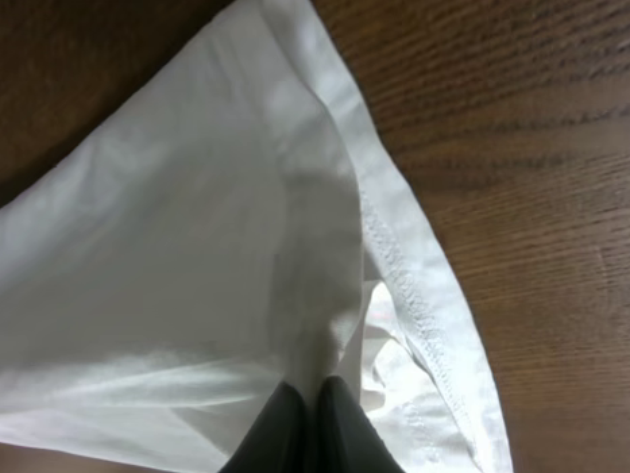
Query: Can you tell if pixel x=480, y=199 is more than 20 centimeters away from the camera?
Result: no
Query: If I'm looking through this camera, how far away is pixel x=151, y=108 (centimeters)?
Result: 13.7 centimeters
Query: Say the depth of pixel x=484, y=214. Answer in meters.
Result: 0.127 meters
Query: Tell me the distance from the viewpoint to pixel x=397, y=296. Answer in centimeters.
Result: 14.7 centimeters
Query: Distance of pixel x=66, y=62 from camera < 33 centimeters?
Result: yes
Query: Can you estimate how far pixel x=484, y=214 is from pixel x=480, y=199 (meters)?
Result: 0.005 meters
